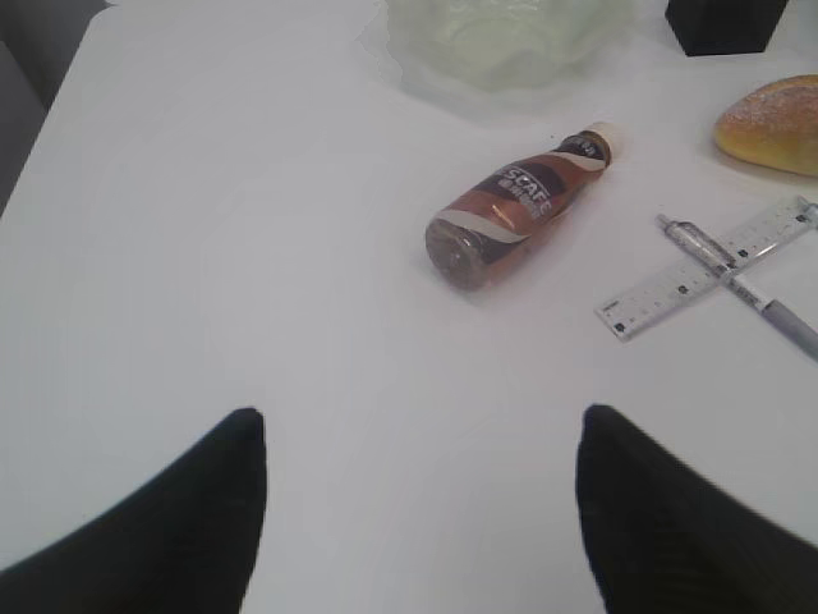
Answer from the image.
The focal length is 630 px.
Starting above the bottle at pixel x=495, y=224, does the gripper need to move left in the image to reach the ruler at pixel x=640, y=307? No.
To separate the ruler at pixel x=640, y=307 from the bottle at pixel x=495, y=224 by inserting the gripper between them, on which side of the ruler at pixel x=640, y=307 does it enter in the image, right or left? Left.
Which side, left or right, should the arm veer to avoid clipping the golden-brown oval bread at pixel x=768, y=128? Left.
